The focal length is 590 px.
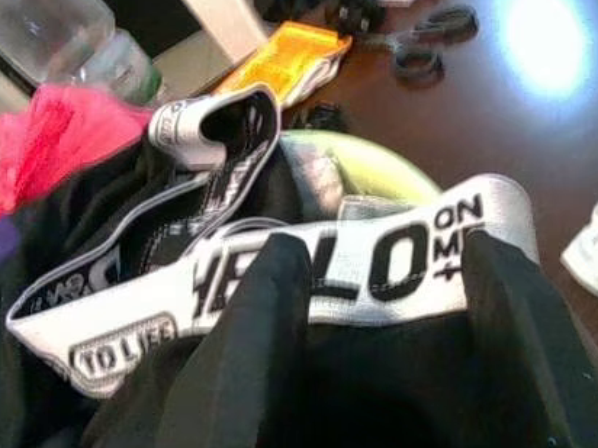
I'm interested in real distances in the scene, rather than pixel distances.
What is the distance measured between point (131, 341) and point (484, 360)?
0.395 feet

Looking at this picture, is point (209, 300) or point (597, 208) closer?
point (209, 300)

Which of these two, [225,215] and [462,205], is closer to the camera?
[462,205]

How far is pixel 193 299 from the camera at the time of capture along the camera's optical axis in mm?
142

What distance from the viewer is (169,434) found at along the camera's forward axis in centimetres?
7.1

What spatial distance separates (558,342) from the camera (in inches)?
2.77

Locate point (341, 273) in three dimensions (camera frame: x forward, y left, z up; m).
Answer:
(0.143, -0.010, -0.012)

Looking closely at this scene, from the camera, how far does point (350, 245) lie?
147 mm

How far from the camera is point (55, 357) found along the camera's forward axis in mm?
190

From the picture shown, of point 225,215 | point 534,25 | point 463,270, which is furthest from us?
point 534,25

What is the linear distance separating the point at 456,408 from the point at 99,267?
15.7cm

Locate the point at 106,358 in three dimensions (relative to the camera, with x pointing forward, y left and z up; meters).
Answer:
(0.182, 0.056, -0.039)

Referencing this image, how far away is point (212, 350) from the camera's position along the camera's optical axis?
7.7 cm

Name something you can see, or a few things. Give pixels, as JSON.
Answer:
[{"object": "black shorts", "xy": [309, 270]}]

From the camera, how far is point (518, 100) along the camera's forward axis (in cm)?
35.9

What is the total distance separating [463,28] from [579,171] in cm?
18.0

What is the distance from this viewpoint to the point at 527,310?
0.246 ft

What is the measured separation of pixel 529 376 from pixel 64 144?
1.073ft
